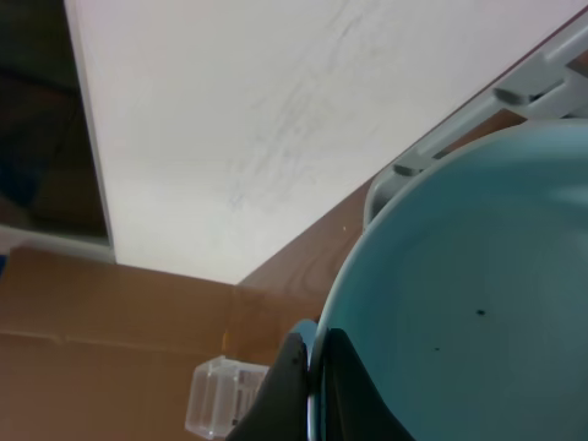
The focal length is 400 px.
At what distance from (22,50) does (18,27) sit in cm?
9.0

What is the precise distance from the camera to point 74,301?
110.7 centimetres

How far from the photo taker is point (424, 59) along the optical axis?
339 mm

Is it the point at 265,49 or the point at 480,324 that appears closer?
the point at 480,324

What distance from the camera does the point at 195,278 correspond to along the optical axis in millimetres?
1227

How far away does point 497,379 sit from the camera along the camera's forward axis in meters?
0.126

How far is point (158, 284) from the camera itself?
3.905 feet

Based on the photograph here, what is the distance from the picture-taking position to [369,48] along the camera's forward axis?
337 millimetres

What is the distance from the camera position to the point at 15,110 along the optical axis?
48.12 inches

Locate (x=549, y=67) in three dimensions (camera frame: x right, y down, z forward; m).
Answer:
(0.119, -0.071, 0.176)

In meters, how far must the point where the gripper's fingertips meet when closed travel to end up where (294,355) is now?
0.015

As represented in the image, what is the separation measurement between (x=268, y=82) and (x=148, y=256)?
79.3 cm

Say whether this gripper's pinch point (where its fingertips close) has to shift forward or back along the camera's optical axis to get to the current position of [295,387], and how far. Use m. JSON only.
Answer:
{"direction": "back", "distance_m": 0.023}

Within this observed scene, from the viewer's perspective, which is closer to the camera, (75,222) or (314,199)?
(314,199)

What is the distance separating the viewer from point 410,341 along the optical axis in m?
0.123

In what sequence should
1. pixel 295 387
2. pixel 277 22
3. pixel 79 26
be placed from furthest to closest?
pixel 79 26 → pixel 277 22 → pixel 295 387

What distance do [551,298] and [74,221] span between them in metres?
1.271

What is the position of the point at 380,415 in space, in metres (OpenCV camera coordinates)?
(0.014, 0.031, 0.063)

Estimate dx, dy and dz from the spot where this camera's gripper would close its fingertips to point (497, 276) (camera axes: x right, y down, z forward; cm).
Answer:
(6.0, -1.6, 2.9)

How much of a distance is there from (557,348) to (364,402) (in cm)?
9.6

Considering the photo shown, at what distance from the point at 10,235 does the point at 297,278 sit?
34.12 inches

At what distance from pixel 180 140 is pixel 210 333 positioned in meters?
0.805

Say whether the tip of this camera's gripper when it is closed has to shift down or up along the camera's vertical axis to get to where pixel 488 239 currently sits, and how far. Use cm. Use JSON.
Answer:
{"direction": "up", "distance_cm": 2.8}

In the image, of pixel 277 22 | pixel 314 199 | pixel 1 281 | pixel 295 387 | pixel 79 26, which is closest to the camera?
pixel 295 387

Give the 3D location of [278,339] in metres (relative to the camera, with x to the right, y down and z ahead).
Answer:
(-0.027, 0.220, 0.737)

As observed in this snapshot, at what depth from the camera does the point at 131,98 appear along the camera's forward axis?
0.450 m

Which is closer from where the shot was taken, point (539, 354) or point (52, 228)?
point (539, 354)
